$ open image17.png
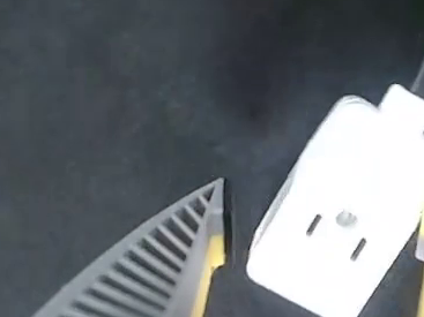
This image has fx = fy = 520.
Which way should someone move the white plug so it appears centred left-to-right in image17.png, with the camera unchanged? left
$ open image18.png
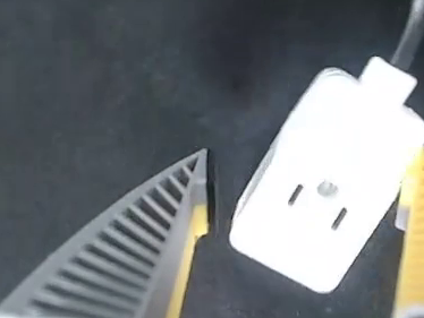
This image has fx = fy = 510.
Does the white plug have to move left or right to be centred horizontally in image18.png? left
